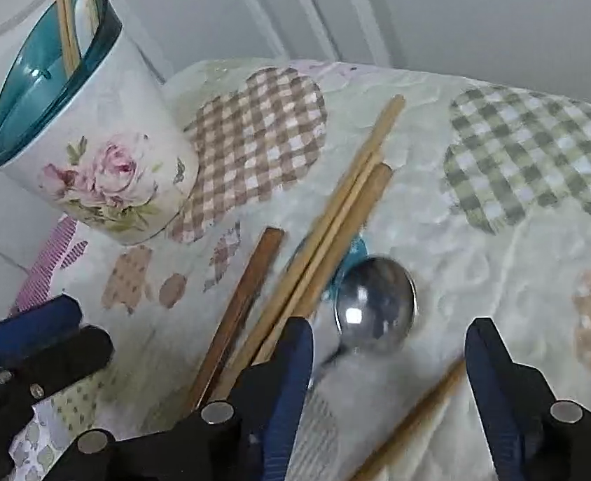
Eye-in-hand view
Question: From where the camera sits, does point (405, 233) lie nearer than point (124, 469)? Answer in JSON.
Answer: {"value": false}

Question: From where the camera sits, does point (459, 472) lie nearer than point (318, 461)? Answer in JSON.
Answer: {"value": true}

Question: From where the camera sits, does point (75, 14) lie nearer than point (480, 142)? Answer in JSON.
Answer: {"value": false}

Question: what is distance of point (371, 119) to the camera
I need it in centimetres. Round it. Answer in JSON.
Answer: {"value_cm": 24}

